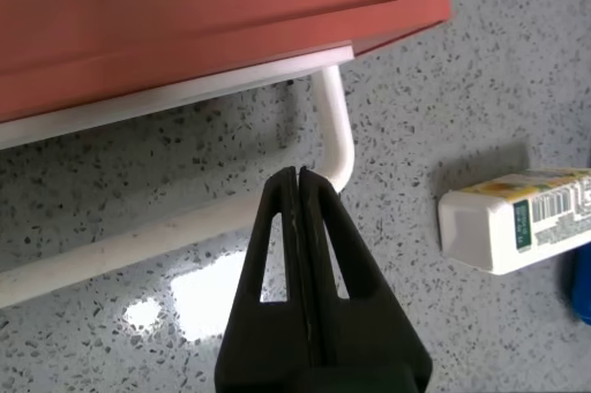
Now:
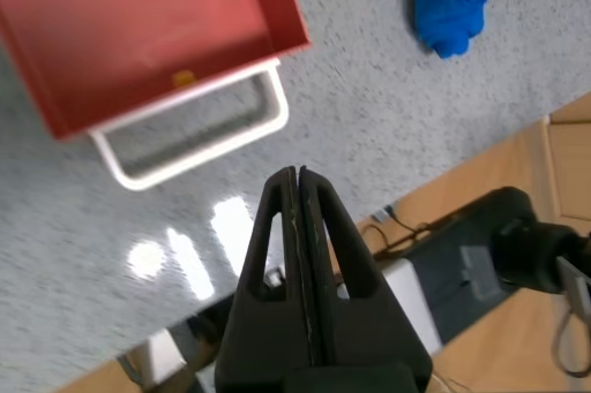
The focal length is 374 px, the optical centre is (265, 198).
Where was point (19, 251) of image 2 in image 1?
out of view
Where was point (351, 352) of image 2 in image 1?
on the gripper
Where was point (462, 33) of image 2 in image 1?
out of view
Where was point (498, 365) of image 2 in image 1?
out of view
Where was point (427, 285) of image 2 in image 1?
out of view
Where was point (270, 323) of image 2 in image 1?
on the gripper
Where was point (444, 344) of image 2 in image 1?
out of view
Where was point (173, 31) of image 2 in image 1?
hidden
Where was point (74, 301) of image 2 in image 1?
out of view
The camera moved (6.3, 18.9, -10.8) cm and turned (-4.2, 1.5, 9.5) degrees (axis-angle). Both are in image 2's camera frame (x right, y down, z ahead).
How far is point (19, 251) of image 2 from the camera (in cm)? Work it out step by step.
Same point in image 1: out of view, so can't triangulate
Depth: about 28.5 cm
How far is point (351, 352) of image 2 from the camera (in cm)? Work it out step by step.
Same point in image 1: it moves with the camera, so can't triangulate
Depth: about 6.9 cm
